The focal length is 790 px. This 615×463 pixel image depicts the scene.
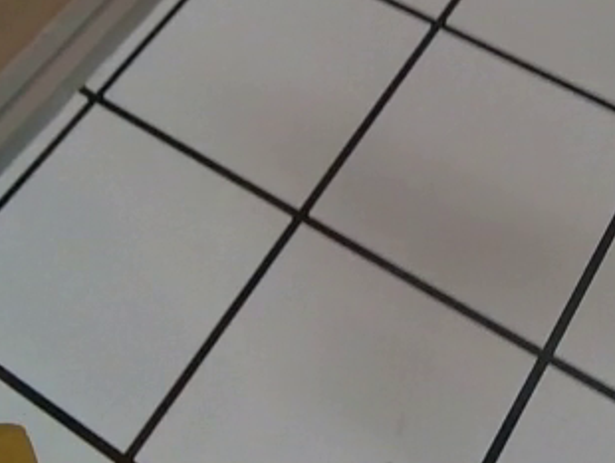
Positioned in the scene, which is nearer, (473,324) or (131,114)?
(473,324)

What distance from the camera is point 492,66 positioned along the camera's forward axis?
0.998 feet

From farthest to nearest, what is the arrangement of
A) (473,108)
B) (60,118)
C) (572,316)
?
(60,118), (473,108), (572,316)

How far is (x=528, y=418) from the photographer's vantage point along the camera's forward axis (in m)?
0.25

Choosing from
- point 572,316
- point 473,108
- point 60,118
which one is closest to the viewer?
point 572,316

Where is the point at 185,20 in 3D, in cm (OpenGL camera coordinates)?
(-5.0, 8.8, -33.1)

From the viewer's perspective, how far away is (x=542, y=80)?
29.9cm

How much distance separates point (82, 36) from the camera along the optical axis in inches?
13.20

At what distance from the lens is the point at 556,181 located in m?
0.28

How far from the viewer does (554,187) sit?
281 mm

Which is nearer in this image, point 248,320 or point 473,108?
point 248,320

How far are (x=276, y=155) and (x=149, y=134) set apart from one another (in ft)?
0.17

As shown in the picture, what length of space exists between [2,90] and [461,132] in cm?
18.5

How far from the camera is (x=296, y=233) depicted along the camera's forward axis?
288 mm

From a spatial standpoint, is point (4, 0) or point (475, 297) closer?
point (475, 297)

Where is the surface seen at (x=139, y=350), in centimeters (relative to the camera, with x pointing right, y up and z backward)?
(-5.6, -4.0, -27.9)

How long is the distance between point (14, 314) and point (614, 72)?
0.24m

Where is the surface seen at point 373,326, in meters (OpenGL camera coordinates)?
(0.023, -0.032, -0.271)

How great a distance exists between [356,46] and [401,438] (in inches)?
6.07

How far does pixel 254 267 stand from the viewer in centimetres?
28.5

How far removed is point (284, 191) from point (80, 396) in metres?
0.10

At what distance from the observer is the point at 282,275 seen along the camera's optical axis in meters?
0.28
